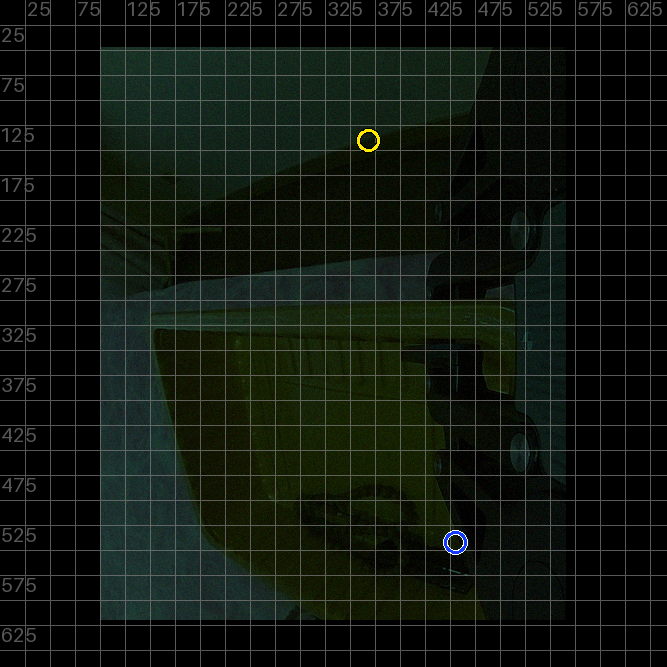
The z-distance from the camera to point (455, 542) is 19.3 cm.
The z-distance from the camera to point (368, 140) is 121.2 cm.
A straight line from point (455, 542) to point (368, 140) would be 130.2 cm long.
